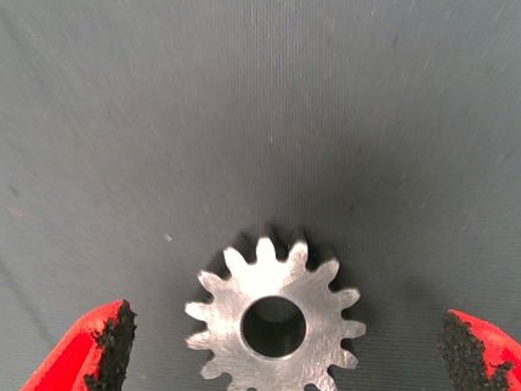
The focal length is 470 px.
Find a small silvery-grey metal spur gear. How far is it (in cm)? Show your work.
Position in the image: (269, 277)
Edges: (212, 352), (350, 289)
Span in the image = sqrt((350 - 212)^2 + (352 - 289)^2) = 152 px
True span ≈ 3.5 cm
Depth = focal length * true span / span in the image = 470 * 3.5 / 152 = 10.8 cm
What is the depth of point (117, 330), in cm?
8.7
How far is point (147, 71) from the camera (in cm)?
12.7
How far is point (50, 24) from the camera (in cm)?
12.7
